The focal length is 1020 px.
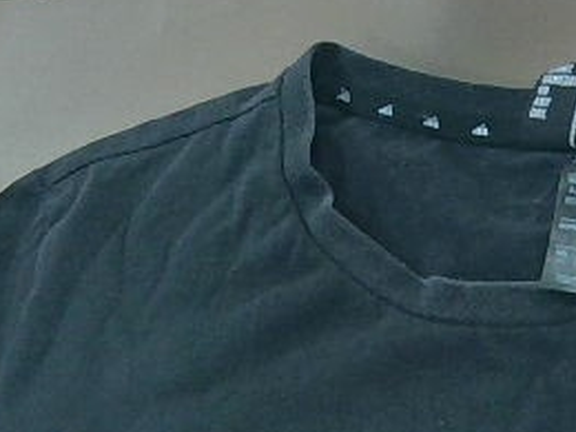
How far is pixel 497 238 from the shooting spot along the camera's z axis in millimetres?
357

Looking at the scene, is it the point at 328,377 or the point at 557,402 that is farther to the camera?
the point at 328,377

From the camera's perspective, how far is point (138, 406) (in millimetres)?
390

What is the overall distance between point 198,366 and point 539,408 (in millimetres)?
131

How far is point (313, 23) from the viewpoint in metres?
0.440

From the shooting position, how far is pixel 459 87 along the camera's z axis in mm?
390

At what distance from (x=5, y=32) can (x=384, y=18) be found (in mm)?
204

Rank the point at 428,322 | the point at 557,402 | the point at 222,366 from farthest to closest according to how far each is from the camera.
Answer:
the point at 222,366
the point at 428,322
the point at 557,402

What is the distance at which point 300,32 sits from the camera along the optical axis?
0.442 metres

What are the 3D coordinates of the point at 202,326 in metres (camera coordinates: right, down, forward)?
(-0.032, 0.042, 0.393)

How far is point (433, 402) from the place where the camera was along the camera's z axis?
1.119 feet

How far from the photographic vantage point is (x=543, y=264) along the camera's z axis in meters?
0.337

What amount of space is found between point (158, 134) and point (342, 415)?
0.157 m

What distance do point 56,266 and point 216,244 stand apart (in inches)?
2.80

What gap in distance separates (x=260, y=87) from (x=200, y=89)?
0.113 feet

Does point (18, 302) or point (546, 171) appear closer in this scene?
point (546, 171)

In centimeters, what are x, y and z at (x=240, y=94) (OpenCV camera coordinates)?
(-1.9, -5.0, 43.3)

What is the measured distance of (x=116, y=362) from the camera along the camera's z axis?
0.403 meters

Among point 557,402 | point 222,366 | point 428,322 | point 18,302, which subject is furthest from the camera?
point 18,302

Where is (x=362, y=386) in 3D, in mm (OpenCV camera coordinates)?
(26, 60, 354)

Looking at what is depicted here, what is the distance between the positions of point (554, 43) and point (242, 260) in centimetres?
14.4

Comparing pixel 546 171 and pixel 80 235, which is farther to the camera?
pixel 80 235

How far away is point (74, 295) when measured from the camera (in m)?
0.425
